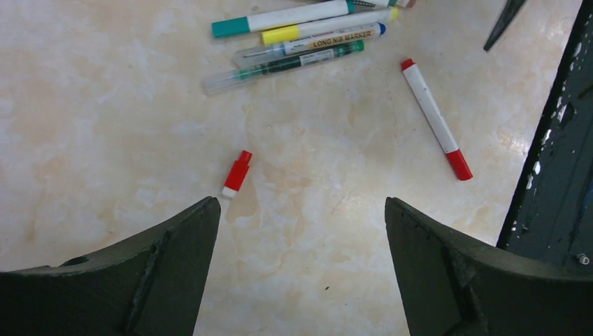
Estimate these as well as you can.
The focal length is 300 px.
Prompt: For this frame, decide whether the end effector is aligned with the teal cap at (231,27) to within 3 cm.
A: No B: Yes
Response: A

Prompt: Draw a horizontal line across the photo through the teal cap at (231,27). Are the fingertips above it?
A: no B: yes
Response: A

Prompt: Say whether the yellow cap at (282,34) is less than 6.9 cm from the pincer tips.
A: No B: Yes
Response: A

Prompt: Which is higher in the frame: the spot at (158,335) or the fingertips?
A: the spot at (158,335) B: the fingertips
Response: B

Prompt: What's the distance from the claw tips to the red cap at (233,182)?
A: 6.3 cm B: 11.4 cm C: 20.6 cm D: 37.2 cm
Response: B

